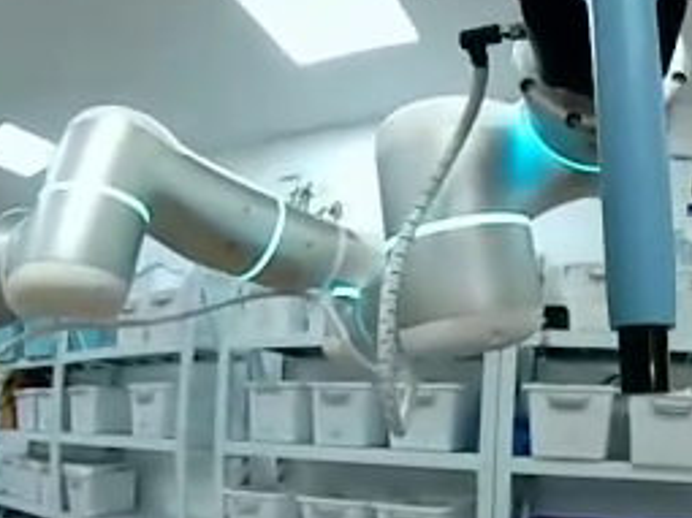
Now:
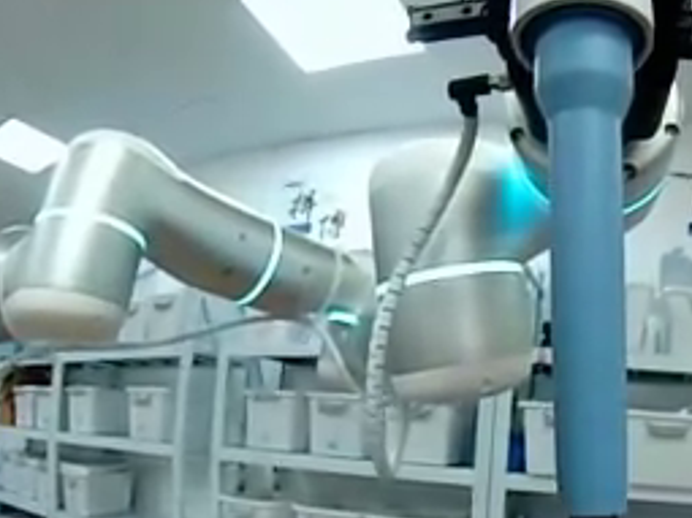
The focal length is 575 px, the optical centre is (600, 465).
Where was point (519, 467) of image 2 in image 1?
[524, 451]
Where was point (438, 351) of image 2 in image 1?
[449, 301]
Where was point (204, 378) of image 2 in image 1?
[206, 373]
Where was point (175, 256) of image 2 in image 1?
[178, 230]
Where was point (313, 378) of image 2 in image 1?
[316, 364]
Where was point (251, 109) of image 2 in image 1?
[245, 104]
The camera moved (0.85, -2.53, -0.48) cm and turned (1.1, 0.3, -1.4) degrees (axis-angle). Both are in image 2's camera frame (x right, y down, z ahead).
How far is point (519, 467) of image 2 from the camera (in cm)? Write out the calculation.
Match in image 1: (524, 451)
Lens distortion: small
With the camera's turn undone = (524, 451) rotated by (-1.1, -0.3, 1.4) degrees = (521, 460)
Shift in y = 460 - 467 = -7 px, too small to triangulate
Depth ≈ 193.6 cm
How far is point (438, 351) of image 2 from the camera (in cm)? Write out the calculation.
Match in image 1: (449, 301)
Lens distortion: too large to triangulate
Depth ≈ 34.5 cm
